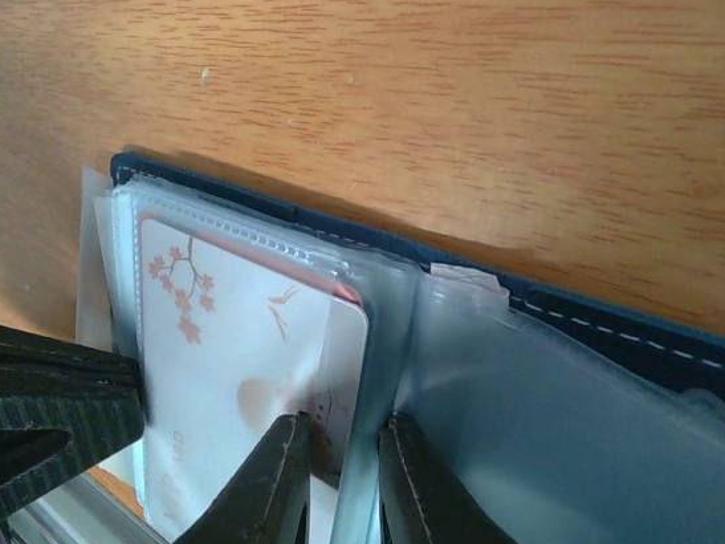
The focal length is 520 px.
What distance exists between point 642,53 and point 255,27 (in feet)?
0.207

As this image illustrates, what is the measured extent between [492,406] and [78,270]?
4.85 inches

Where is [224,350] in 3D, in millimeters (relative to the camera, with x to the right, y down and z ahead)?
(-27, 15, 102)

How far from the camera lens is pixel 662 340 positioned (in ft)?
0.227

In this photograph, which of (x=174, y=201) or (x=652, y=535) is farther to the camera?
(x=174, y=201)

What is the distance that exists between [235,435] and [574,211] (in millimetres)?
77

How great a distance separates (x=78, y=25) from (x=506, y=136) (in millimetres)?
107

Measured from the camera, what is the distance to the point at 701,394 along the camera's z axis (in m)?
0.068

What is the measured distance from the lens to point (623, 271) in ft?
0.231

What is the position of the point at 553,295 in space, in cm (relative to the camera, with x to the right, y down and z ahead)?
(2.7, 0.3, 7.5)

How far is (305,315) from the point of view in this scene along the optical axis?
8.8 centimetres

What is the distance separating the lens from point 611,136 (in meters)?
0.067

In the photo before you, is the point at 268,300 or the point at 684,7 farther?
the point at 268,300

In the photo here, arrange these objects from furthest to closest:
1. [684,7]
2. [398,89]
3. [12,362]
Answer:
[12,362] > [398,89] > [684,7]

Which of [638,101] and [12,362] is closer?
[638,101]

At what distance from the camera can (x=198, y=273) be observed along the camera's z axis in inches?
3.92

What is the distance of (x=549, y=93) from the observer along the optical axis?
6.9cm

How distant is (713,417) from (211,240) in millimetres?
82

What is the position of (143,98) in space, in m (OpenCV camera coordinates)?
(-0.049, -0.039, 0.114)

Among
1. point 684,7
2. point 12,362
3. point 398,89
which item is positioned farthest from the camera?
point 12,362

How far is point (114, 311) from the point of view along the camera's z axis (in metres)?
0.125

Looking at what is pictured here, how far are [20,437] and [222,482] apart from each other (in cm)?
5.0

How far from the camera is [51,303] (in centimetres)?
16.5
